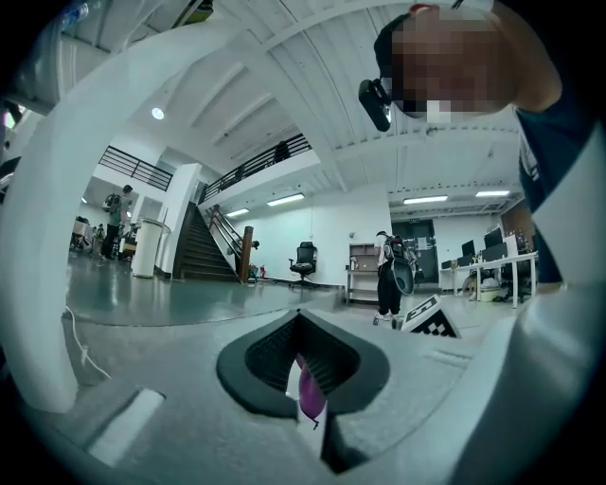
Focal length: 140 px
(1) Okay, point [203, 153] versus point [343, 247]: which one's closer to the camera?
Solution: point [343, 247]
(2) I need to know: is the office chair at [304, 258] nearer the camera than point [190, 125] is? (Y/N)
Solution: Y
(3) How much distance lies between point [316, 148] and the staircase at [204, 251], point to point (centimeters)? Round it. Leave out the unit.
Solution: 318
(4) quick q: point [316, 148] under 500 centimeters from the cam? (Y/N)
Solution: Y
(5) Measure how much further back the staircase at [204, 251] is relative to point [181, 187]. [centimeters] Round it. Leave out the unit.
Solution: 69
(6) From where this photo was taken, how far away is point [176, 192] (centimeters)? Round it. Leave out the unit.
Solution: 246
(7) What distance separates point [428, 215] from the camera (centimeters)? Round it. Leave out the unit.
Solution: 393
